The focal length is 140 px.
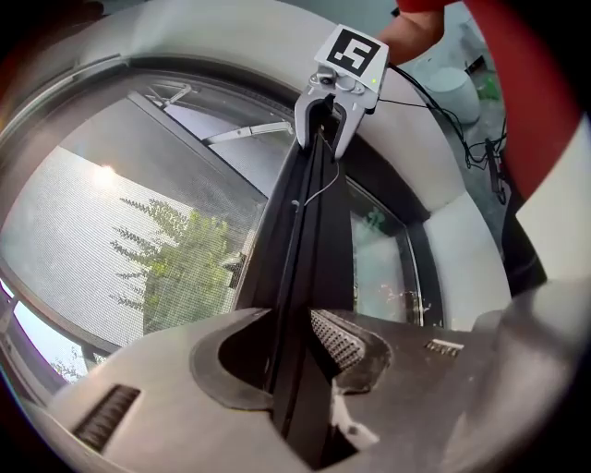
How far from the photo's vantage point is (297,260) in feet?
0.371

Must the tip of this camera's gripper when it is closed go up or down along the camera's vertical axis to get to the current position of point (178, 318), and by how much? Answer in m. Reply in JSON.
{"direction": "down", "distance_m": 0.175}

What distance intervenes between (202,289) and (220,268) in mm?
90

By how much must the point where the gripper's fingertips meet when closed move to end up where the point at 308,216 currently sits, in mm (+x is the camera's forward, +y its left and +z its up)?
(22, -6, 73)

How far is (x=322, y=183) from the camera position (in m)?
0.158

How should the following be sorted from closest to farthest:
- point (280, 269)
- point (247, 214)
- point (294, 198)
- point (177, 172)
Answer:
point (280, 269) < point (294, 198) < point (177, 172) < point (247, 214)

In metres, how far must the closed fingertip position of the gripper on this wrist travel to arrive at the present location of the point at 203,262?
0.412

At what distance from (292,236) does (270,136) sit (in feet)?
1.443

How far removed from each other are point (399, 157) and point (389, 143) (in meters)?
0.068

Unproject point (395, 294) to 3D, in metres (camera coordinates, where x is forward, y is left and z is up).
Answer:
(0.655, -0.570, -0.324)

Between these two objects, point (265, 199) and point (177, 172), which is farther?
point (265, 199)

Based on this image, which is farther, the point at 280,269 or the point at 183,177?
the point at 183,177

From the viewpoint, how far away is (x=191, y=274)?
35.6 centimetres

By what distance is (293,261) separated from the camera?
112 millimetres

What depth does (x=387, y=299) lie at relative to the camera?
0.659 m

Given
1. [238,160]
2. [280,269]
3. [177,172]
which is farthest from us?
[238,160]

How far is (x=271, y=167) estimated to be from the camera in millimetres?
536

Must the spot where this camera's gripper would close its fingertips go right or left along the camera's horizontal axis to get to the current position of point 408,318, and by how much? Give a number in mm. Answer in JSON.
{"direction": "right", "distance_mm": 520}

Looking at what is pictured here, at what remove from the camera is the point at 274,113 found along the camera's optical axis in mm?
301

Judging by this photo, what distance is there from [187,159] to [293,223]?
21.34 inches

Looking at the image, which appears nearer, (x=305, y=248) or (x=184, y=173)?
(x=305, y=248)

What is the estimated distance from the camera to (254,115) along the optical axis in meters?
0.328

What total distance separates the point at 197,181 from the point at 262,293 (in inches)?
20.24

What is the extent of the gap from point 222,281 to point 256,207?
0.349m

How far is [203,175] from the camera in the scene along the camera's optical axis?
17.37 inches

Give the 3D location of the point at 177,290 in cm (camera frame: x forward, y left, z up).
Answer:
(31.3, 32.9, -15.2)

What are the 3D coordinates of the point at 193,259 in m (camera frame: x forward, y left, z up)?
(0.372, 0.309, -0.069)
